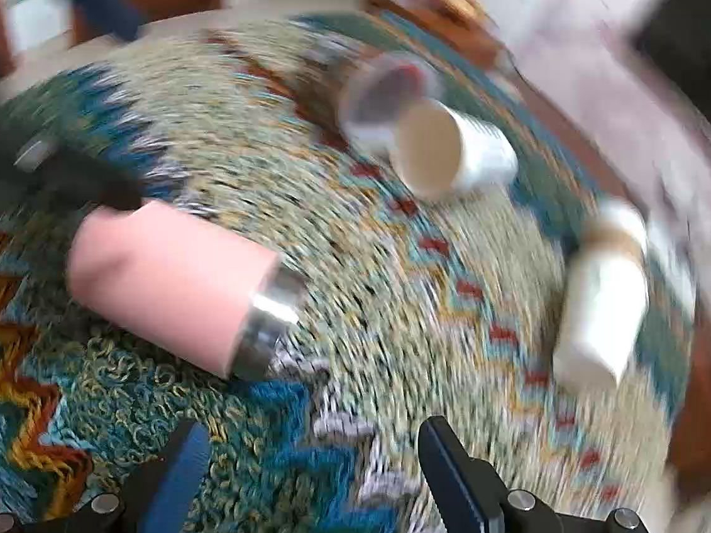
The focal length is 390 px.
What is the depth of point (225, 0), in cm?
156.8
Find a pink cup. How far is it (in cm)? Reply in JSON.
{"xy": [177, 288], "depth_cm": 14.8}
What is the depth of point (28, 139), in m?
0.071
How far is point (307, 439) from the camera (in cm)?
19.0
